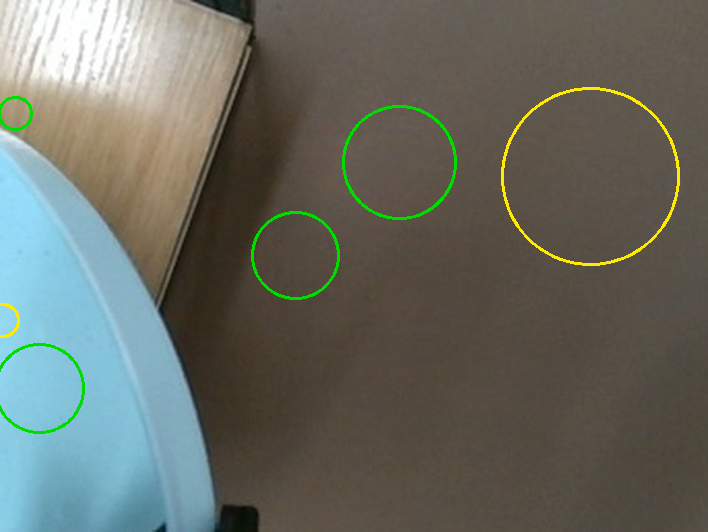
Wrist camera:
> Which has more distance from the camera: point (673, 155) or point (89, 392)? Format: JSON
{"value": "point (673, 155)"}
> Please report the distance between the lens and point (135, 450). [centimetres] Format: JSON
{"value_cm": 17.7}
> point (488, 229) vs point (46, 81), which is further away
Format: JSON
{"value": "point (488, 229)"}
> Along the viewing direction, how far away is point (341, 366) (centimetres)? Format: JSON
{"value_cm": 43.0}
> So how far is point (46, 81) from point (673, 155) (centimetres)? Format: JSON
{"value_cm": 32.0}
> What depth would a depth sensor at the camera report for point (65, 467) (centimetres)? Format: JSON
{"value_cm": 19.3}
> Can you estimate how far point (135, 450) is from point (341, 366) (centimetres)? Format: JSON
{"value_cm": 25.7}
